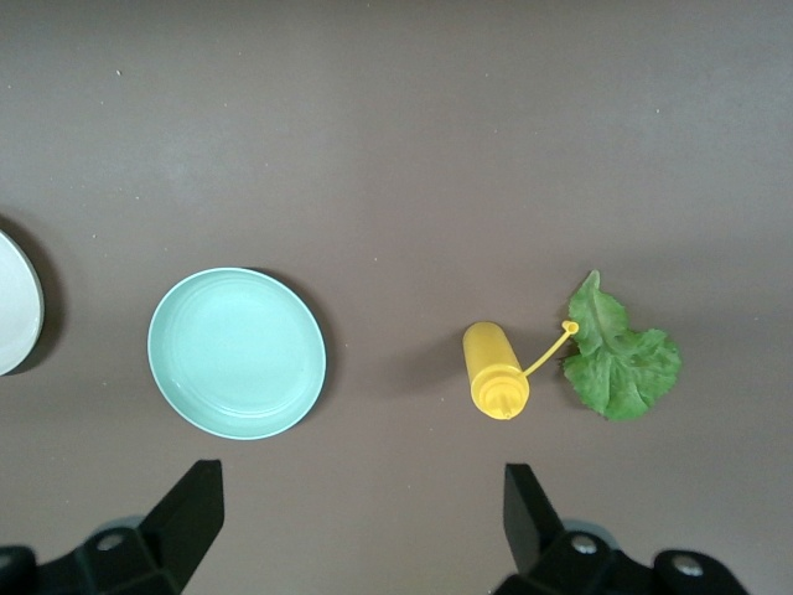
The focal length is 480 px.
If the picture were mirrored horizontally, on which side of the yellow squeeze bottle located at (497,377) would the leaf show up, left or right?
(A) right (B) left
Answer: (B) left
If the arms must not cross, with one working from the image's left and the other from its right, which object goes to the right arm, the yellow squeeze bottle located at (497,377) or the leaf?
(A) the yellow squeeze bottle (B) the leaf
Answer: (B) the leaf
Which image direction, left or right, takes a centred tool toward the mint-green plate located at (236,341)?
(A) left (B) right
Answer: (A) left
